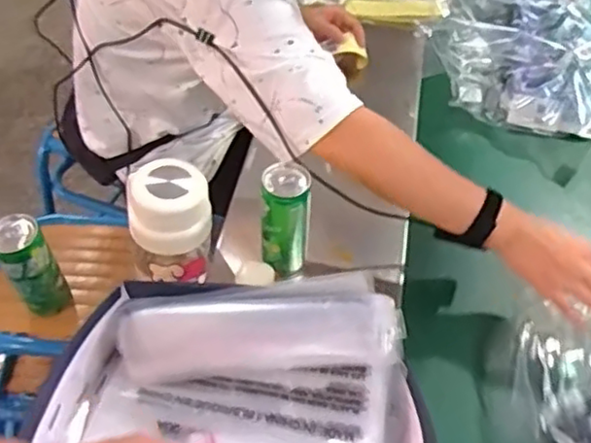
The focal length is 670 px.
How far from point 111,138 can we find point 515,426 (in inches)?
28.56

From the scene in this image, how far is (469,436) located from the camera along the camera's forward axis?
2.534ft

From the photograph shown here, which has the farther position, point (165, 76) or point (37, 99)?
point (37, 99)

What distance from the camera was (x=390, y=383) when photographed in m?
0.632

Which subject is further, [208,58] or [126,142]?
[126,142]

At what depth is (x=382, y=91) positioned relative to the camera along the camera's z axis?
1088 millimetres

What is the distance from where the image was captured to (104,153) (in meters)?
1.088

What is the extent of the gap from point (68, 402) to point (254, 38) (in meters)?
0.447

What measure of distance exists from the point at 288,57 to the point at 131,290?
12.33 inches

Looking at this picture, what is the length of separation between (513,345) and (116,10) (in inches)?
25.50

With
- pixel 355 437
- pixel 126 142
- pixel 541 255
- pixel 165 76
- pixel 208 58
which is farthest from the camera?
pixel 126 142

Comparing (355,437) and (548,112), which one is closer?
(355,437)

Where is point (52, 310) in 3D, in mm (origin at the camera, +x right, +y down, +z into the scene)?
(-306, 112, 846)

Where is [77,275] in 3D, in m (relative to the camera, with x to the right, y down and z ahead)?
(-0.296, 0.073, 0.911)

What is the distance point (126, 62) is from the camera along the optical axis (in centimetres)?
94.9

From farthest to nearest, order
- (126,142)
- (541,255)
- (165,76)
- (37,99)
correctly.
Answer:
(37,99), (126,142), (165,76), (541,255)

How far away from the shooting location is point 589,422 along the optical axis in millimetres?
682

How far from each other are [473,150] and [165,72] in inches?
19.33

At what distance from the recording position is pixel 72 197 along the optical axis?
52.52 inches

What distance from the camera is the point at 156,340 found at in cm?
66.4

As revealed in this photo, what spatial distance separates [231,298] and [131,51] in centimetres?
43.9

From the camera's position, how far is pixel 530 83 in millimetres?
1022

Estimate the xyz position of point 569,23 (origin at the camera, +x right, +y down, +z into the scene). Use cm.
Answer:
(44.8, -32.4, 109.3)
